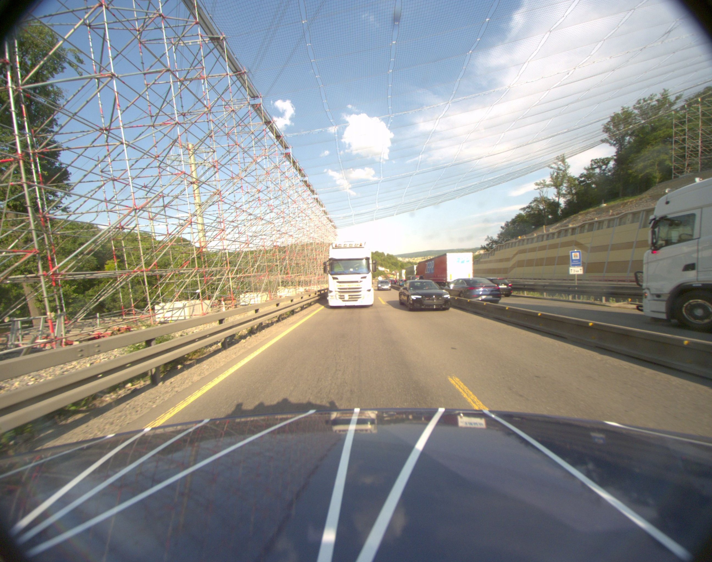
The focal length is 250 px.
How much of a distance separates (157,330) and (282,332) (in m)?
4.65

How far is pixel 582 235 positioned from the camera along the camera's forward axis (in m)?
62.0

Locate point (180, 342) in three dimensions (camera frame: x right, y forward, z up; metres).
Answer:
(-3.63, 5.13, -1.20)

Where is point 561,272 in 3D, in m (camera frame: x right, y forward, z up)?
(55.02, 67.31, 2.90)

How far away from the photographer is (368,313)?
11.9m

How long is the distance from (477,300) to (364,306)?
6.19 meters

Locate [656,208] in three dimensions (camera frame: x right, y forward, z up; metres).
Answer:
(8.42, 7.03, 2.10)

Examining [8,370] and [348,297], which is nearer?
[8,370]

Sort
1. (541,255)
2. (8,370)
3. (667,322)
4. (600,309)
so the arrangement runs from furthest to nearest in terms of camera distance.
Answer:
(541,255)
(600,309)
(667,322)
(8,370)

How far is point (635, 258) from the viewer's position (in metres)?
49.1

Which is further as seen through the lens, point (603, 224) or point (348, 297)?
point (603, 224)

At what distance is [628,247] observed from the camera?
50509 millimetres

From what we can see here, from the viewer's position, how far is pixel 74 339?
6.74 m

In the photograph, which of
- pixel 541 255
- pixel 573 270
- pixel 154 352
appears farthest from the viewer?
pixel 541 255

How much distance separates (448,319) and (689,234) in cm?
643

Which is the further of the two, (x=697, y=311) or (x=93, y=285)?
(x=93, y=285)

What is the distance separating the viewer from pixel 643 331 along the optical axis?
6798 millimetres

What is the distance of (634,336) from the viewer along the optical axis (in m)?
6.43

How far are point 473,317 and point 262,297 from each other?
1519cm

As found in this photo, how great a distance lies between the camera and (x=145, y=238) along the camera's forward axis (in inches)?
519

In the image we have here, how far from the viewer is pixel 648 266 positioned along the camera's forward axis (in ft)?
23.7

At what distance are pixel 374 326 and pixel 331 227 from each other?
52407mm

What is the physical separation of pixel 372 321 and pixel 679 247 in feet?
29.1
